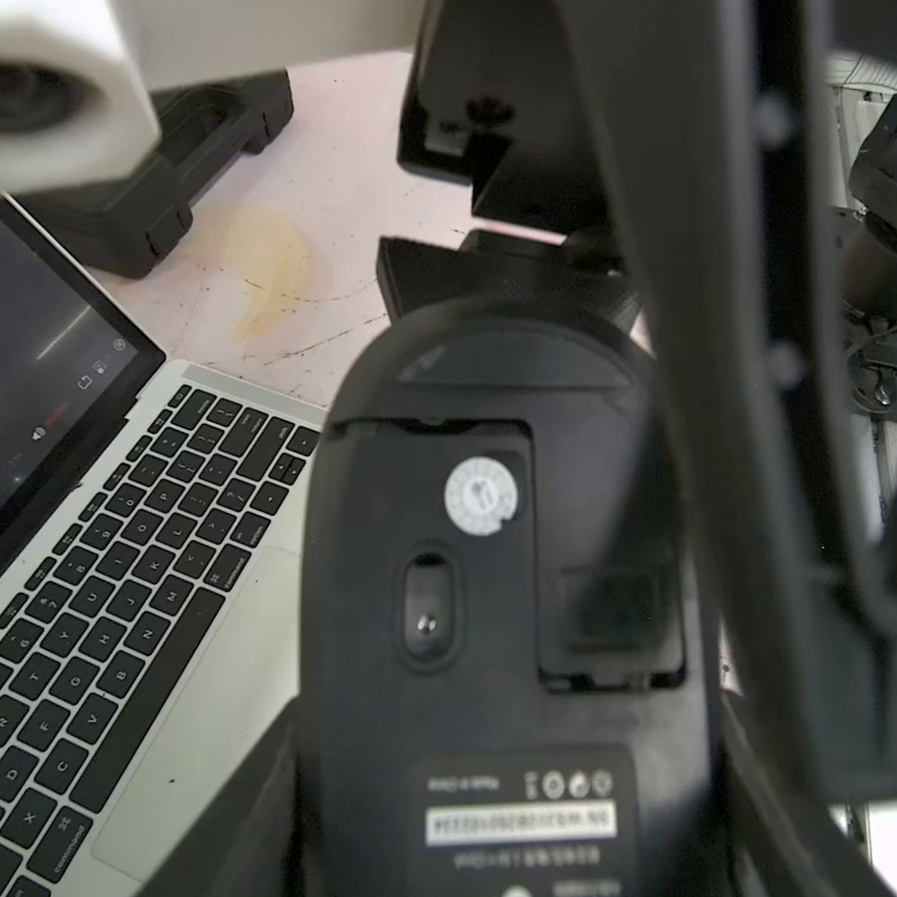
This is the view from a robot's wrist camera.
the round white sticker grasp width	0.010 meters
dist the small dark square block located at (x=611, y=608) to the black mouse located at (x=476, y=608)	0.018 meters
